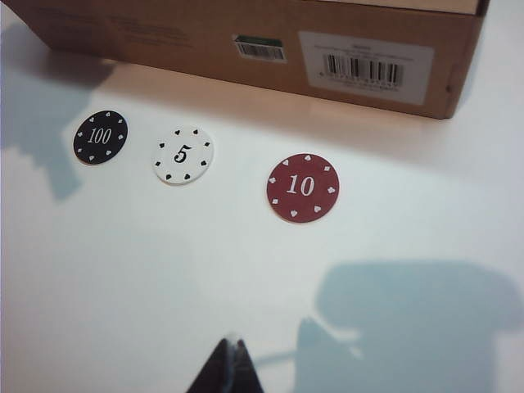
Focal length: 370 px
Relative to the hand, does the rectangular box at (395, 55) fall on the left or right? right
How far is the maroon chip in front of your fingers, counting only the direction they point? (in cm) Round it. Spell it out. eleven centimetres
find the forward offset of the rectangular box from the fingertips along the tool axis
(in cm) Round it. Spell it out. eleven centimetres
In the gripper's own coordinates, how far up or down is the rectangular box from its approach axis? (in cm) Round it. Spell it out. five centimetres up
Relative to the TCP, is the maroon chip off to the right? yes
